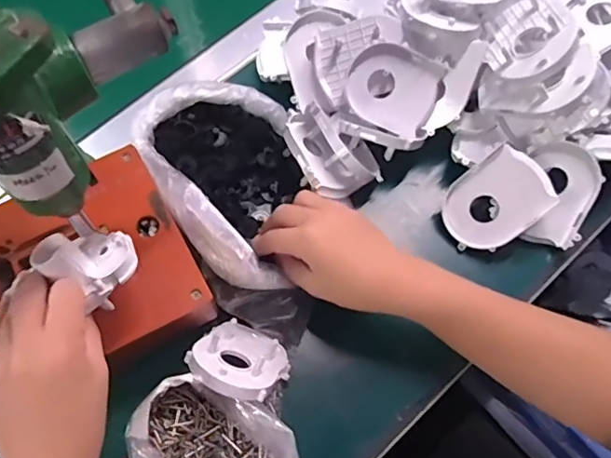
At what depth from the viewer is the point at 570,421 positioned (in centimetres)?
38.7

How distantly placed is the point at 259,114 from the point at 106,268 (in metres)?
0.22

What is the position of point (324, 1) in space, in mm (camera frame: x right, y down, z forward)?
(13, -201, 493)

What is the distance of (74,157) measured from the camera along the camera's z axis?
0.27 meters

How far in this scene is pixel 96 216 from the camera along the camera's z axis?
1.294 feet

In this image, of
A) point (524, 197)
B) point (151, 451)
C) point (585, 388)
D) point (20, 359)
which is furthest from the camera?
point (524, 197)

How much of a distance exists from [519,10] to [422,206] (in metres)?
0.17

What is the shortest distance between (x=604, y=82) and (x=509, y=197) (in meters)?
0.11

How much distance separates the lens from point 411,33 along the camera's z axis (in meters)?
0.46

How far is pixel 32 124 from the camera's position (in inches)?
8.87

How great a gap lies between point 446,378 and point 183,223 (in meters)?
0.24

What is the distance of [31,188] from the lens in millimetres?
258

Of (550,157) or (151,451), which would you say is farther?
(550,157)

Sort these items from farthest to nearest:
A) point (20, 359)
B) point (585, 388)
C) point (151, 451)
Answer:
point (585, 388) → point (151, 451) → point (20, 359)

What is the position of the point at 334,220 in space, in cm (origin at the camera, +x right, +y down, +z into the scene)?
(1.9, -0.5, 40.1)

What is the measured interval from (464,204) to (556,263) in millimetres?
94

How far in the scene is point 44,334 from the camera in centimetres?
27.3

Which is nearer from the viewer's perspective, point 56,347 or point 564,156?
point 56,347

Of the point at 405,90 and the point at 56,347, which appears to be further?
the point at 405,90

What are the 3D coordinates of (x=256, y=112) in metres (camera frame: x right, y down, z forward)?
(-0.047, -0.104, 0.486)

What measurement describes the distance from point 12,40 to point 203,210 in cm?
21.5

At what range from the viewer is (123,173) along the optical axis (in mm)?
413

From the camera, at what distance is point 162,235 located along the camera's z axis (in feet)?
1.27
